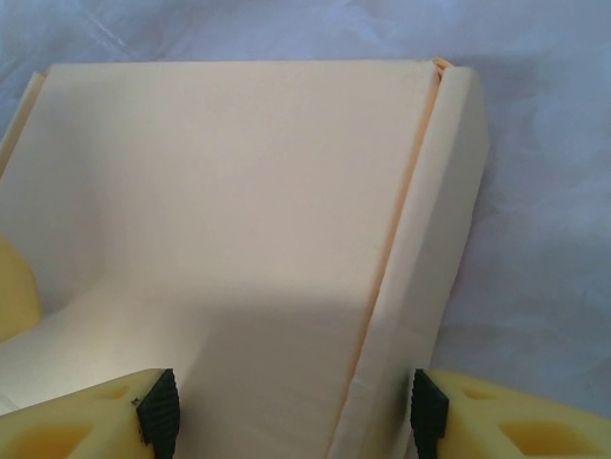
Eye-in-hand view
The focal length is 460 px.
> From the paper box at [223, 201], how far is the surface at [464, 439] (inches)?
2.8 inches
> how far away is the paper box at [223, 201] from the camera in this shot
Use inches.
4.4 inches
> Which one is less deep in the scene, the surface at [247, 268] or the surface at [256, 25]?
the surface at [247, 268]
> What's the camera's distance to the surface at [108, 27] (inches)?
9.4 inches
